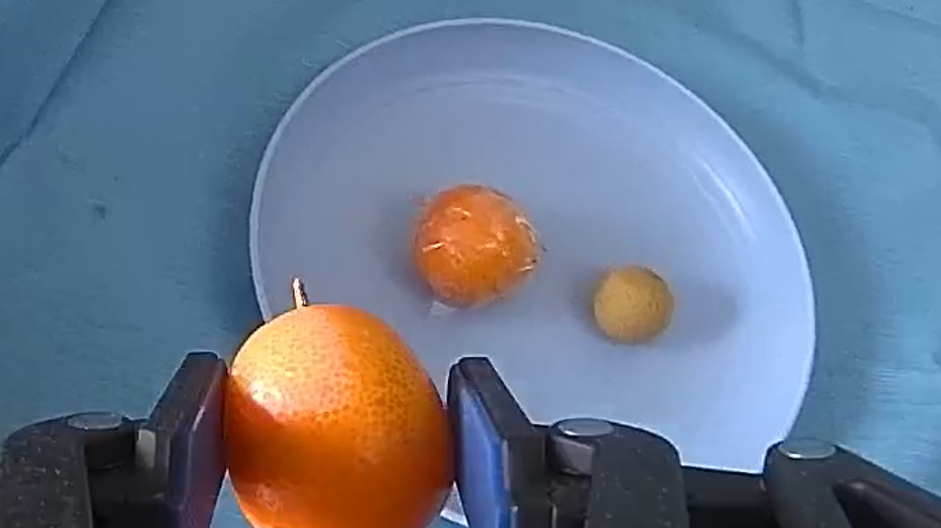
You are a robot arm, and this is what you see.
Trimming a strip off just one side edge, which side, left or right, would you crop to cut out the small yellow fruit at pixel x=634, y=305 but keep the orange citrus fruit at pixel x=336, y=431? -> right
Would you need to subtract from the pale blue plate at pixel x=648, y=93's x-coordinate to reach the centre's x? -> yes
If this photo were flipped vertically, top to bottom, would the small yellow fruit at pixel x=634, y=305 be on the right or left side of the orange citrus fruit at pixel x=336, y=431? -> right
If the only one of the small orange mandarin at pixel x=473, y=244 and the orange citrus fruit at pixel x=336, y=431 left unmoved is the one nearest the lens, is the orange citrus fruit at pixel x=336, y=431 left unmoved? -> yes
